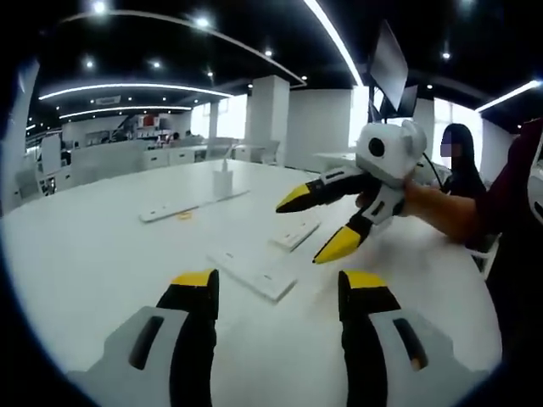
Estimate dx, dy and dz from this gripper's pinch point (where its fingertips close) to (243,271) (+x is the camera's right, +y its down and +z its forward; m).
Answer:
(-0.038, 0.037, 0.074)

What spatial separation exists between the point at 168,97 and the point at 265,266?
6.75 m

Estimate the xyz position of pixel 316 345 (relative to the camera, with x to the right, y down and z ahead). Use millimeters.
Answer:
(32, 121, 108)

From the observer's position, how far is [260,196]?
0.49 meters

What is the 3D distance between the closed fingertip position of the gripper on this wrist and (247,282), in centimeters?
7.8

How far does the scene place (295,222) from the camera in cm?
34.5

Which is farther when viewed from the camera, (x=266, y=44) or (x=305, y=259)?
(x=266, y=44)

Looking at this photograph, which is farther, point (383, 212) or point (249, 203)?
point (249, 203)

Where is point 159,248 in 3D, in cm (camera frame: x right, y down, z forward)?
(-17.0, 7.3, 21.3)

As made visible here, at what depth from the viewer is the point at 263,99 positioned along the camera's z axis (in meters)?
4.13

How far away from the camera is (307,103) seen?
4.56 metres

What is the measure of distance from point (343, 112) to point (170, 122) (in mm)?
5624

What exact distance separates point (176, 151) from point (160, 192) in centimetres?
210.5

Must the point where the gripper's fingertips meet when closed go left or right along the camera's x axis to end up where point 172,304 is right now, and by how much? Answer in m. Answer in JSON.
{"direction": "left", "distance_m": 0.049}

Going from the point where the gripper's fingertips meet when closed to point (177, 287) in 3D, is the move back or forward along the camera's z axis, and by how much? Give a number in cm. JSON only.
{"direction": "back", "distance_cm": 4.5}

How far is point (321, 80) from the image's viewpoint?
4.05 m

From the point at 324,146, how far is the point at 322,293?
4.79 m

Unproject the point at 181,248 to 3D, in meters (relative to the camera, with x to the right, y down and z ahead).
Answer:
(-0.137, 0.072, 0.224)

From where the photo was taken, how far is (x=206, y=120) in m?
5.50

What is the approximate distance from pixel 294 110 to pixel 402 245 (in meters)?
5.23

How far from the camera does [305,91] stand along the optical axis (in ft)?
14.78

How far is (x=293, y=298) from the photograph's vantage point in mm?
163

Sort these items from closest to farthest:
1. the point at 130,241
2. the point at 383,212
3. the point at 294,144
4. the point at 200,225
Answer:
the point at 383,212 → the point at 130,241 → the point at 200,225 → the point at 294,144

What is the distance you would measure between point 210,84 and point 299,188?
18.386 feet

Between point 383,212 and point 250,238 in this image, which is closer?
point 383,212

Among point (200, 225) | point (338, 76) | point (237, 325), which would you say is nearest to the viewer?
point (237, 325)

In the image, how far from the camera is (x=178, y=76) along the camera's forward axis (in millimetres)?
3419
